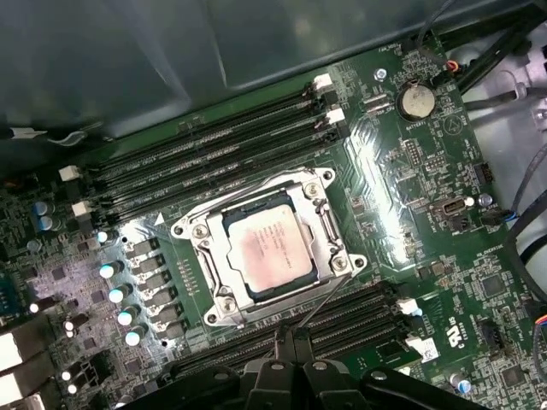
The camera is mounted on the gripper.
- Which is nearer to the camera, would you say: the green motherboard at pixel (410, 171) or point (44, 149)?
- Point (44, 149).
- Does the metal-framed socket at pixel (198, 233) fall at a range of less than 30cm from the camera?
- Yes.
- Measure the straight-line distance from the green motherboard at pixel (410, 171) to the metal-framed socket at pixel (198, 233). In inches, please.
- Approx. 5.2in.
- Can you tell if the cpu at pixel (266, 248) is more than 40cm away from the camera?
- No.
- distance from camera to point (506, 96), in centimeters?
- Approx. 22.3cm.
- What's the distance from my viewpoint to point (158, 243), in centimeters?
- Approx. 20.0cm.
